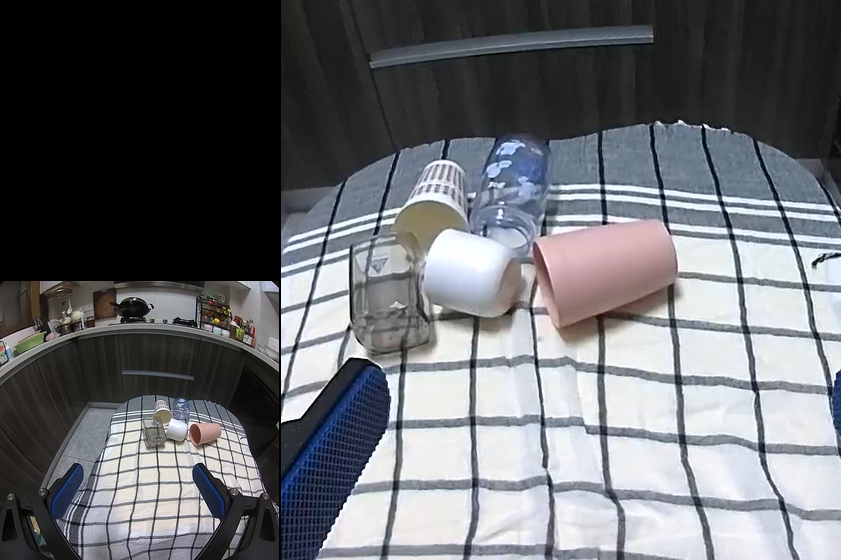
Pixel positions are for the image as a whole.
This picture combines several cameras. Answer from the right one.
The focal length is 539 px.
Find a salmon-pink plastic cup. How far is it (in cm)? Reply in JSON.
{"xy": [607, 271], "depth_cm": 41.7}
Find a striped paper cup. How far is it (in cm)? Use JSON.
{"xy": [433, 207], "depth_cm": 47.2}
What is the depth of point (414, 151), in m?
0.652
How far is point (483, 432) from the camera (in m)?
0.372
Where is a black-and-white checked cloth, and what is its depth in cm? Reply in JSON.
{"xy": [603, 483], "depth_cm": 33.8}
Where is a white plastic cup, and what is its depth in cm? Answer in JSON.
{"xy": [469, 273], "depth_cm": 42.2}
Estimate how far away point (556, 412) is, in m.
0.384
